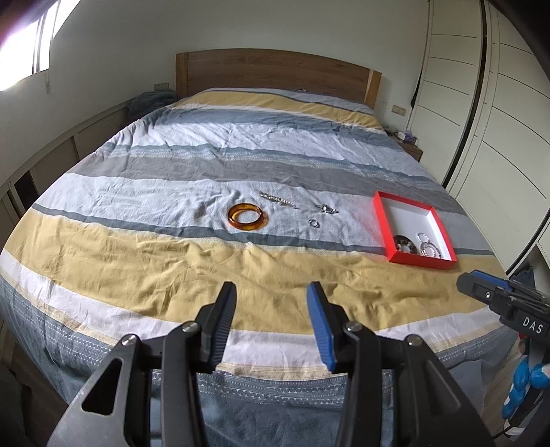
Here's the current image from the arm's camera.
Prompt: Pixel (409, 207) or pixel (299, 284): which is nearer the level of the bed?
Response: pixel (299, 284)

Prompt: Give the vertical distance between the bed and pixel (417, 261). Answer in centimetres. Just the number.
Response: 1.7

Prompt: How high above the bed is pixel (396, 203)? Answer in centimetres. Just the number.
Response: 2.5

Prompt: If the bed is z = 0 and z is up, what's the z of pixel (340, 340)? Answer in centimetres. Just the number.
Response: 20.8

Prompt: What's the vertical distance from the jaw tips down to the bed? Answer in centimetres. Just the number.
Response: 17.3

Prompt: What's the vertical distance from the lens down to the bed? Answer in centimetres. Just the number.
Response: 28.8

